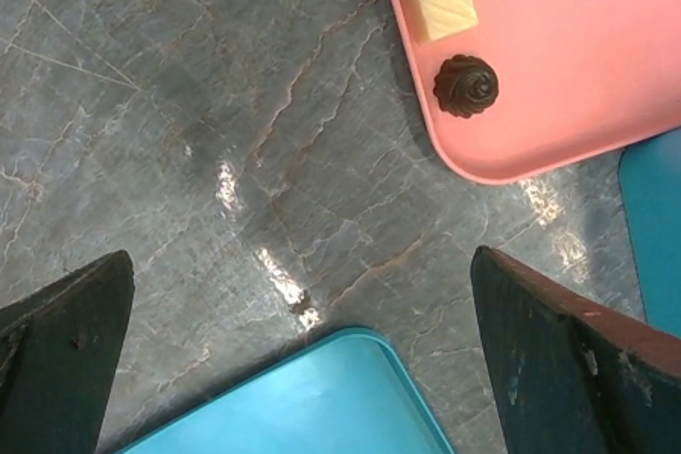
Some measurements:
distance from camera to the dark ridged swirl at (x=467, y=81)?
Maybe 10.5 inches.
Give your best guess for how wide the dark ridged swirl at (x=467, y=81) is.
Something like 1.1 inches.
